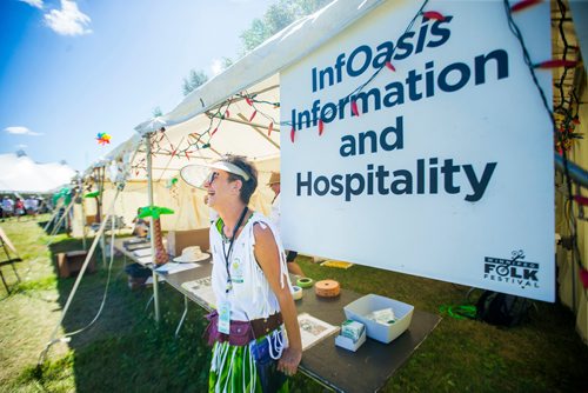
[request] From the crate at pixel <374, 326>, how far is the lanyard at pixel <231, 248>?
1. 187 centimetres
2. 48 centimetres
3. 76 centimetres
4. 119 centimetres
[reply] 3
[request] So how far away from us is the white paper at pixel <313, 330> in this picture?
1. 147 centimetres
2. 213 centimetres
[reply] 1
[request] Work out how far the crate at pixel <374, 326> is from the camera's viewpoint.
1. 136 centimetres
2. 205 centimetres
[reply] 1
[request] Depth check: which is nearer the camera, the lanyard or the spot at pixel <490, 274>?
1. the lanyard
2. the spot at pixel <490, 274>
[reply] 2
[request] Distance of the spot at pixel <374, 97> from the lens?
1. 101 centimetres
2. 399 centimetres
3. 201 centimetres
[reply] 1
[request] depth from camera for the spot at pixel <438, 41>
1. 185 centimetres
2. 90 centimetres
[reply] 2
